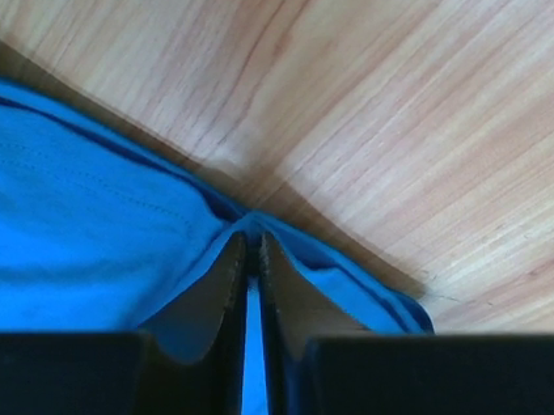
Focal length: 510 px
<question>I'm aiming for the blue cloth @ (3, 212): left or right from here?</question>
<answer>It's left for the blue cloth @ (3, 212).</answer>
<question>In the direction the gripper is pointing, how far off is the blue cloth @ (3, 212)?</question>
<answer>Estimated 1.7 cm.</answer>
